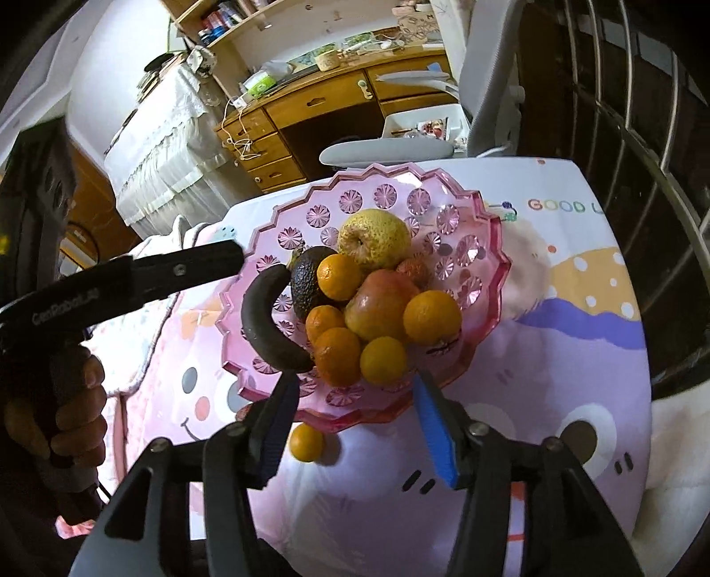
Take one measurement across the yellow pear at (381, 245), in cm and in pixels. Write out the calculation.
Physical size ≈ 6.4 cm
Opposite edges: (347, 218), (401, 261)
Size in the image = √((401 − 347)² + (261 − 218)²) = 69 px
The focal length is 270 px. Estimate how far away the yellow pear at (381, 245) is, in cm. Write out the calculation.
Distance = focal length × physical size / size in the image = 270 × 6.4 / 69 = 25.0 cm
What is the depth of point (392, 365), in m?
0.18
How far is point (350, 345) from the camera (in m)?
0.19
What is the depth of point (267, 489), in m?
0.22
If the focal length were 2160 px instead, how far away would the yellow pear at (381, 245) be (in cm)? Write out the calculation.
Distance = focal length × physical size / size in the image = 2160 × 6.4 / 69 = 200.3 cm
